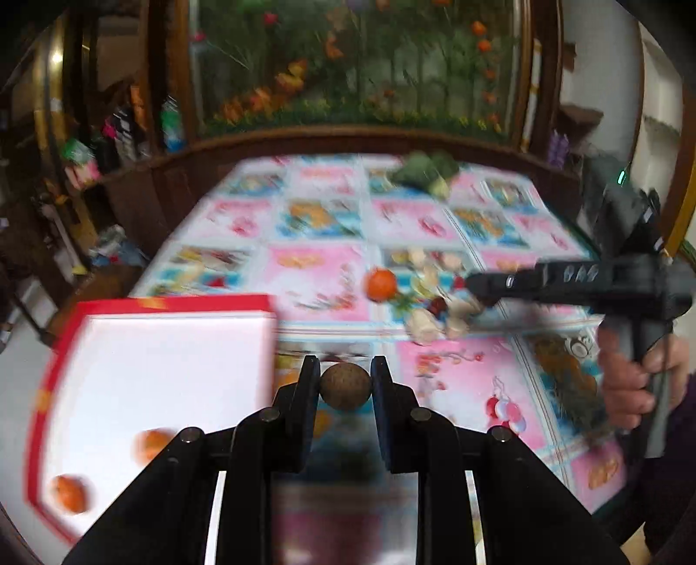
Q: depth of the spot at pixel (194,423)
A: ~0.165 m
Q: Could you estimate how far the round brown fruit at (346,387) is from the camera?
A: ~0.119 m
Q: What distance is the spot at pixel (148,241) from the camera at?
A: ~1.308 m
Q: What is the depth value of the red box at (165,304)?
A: ~0.229 m
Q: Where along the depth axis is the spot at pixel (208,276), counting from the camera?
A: ~0.304 m
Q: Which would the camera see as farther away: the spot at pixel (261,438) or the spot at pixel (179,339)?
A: the spot at pixel (179,339)
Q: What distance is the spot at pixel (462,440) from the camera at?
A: ~0.069 m
